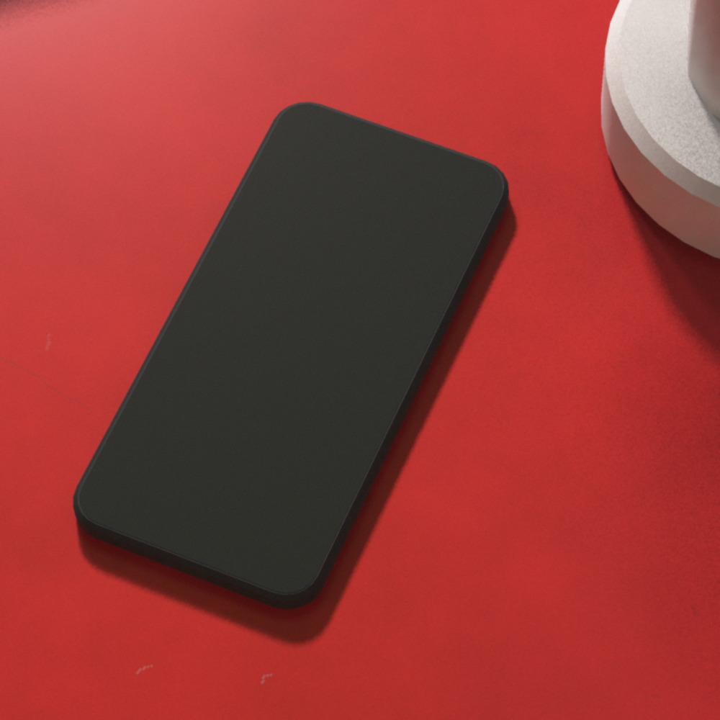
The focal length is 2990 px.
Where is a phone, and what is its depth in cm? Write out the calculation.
Pixel: (292, 355)
Edge pixels: (179, 296), (409, 407)
Apparent size = √((409 − 179)² + (407 − 296)²) = 255 px
True size ≈ 7.8 cm
Depth = focal length × true size ÷ apparent size = 2990 × 7.8 ÷ 255 = 91.5 cm
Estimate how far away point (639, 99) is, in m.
0.895
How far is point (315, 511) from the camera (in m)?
0.859
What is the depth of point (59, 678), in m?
0.843
